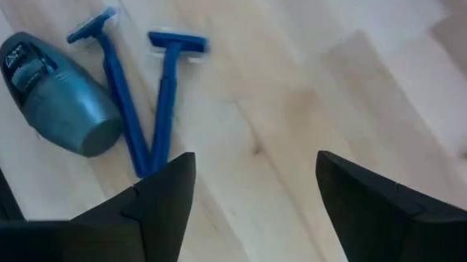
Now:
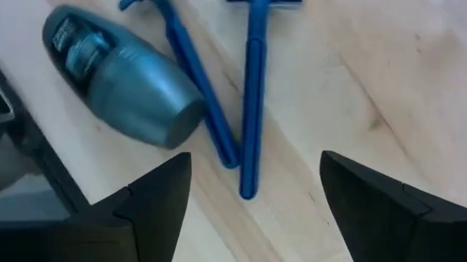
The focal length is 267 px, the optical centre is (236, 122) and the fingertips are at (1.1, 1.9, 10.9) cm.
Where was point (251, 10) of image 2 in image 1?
[166, 54]
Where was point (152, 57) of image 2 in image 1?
[82, 81]
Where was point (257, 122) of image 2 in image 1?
[165, 140]
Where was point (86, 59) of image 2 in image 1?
[27, 78]
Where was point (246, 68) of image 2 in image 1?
[159, 97]
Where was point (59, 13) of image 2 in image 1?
[15, 39]
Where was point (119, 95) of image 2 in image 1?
[49, 109]
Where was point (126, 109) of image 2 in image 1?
[53, 120]
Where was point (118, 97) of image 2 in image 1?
[48, 110]
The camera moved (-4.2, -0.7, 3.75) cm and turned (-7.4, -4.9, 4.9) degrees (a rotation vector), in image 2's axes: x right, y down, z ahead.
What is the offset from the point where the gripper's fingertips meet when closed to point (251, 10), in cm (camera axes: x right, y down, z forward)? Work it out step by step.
Same point in image 1: (166, 54)
Lens distortion: small
Corrected for the turn = (166, 54) rotated by (7.4, 4.9, -4.9) degrees = (180, 23)
Shift in x = 180 - 251 = -71 px
Pixels from centre = 180 - 236 = -56 px
Depth = (focal length · move right - pixels from centre · move ahead) / shift = (267 · (-4.2) - (-56) · 3.75) / (-71) = (-1121.4 - (-210)) / (-71) = -911.4 / (-71) = 12.8 cm
Right of the camera = (x - centre x) · depth / focal length = (251 - 236) · 12.8 / 267 = 0.7 cm
Down from the camera = (y - centre y) · depth / focal length = (10 - 122) · 12.8 / 267 = -5.4 cm
From the fingertips = (right, down, depth) - fingertips = (0.7, -5.4, 12.8) - (1.1, 1.9, 10.9) = (-0.4, -7.3, 1.9) cm
Is that point where the fingertips would close? no
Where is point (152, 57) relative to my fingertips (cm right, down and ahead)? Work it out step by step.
Same point in image 1: (82, 81)
Lens distortion: small
Corrected for the turn = (82, 81) rotated by (7.4, 4.9, -4.9) degrees = (103, 60)
Shift in x = 103 - 152 = -49 px
Pixels from centre = 103 - 236 = -133 px
Depth = (focal length · move right - pixels from centre · move ahead) / shift = (267 · (-4.2) - (-133) · 3.75) / (-49) = (-1121.4 - (-498.75)) / (-49) = -622.65 / (-49) = 12.7 cm
Right of the camera = (x - centre x) · depth / focal length = (152 - 236) · 12.7 / 267 = -4.0 cm
Down from the camera = (y - centre y) · depth / focal length = (57 - 122) · 12.7 / 267 = -3.1 cm
From the fingertips = (right, down, depth) - fingertips = (-4.0, -3.1, 12.7) - (1.1, 1.9, 10.9) = (-5.1, -5.0, 1.8) cm
Is that point where the fingertips would close? no
